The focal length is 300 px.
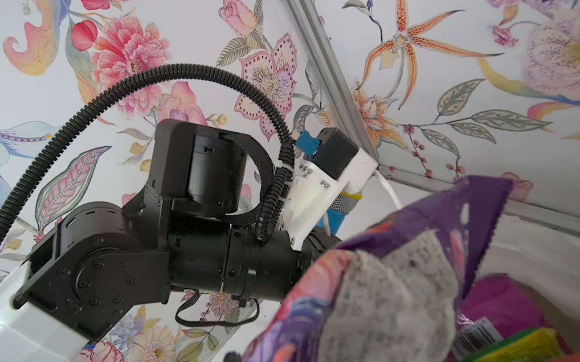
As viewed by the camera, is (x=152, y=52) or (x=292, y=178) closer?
(x=292, y=178)

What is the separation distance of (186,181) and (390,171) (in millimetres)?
618

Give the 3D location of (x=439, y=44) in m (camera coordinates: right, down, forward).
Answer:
(0.204, -0.178, 0.476)

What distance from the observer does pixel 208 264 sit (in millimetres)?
214

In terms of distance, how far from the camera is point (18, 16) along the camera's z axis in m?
0.341

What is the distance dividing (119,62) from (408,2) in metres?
0.421

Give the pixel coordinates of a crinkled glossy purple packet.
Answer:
(376, 297)

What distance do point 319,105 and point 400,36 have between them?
20.1cm

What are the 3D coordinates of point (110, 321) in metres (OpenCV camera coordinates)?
(-0.116, 0.086, 0.172)

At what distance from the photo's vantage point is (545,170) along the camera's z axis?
0.501 meters

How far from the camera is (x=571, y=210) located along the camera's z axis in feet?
1.691

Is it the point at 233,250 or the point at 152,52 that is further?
the point at 152,52

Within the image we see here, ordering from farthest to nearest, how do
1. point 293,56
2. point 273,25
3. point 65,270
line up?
point 293,56 > point 273,25 > point 65,270

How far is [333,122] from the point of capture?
27.56 inches

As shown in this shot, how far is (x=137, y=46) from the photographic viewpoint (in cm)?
43.3

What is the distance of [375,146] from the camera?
28.99 inches

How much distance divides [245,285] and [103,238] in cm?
11.0

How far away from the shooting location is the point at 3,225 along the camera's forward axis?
15.6cm
